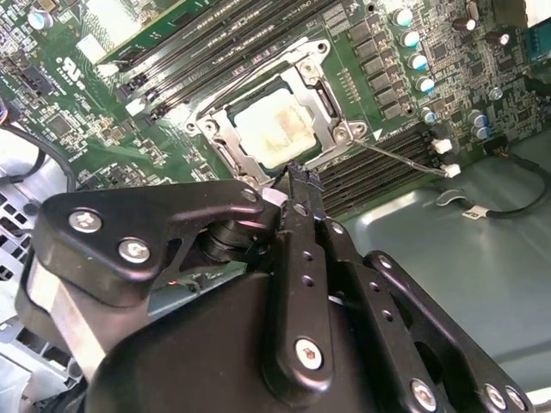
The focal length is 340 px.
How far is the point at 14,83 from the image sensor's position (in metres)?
0.21

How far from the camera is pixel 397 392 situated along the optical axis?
0.208 feet

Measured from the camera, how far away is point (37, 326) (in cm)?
7.7

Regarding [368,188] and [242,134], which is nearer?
[242,134]

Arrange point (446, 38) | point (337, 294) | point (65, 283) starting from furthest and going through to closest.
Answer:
point (446, 38) → point (337, 294) → point (65, 283)

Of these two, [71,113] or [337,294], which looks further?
[71,113]

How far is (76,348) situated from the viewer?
6.5 centimetres

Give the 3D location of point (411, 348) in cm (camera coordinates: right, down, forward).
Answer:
(3.1, 3.2, 7.6)

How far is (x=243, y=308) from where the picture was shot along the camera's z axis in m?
0.07

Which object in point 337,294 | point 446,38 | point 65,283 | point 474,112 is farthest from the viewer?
point 474,112

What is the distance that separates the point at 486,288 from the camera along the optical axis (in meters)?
0.17

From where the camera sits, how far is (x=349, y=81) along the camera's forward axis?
0.671 ft

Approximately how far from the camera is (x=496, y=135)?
0.22 meters

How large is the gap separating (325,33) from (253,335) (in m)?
0.18

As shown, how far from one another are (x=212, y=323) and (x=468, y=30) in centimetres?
20.0

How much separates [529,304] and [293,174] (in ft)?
0.40

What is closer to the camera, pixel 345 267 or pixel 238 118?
pixel 345 267

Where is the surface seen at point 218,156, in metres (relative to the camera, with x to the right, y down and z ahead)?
(-0.038, -0.033, 0.232)

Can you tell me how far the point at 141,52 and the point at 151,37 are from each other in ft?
0.05

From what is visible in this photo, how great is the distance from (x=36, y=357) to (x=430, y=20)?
32.4 centimetres

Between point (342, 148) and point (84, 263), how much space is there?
0.19 metres

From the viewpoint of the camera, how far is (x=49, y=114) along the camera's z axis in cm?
21.6

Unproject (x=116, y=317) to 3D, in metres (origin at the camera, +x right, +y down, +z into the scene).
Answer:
(-0.031, 0.022, 0.066)
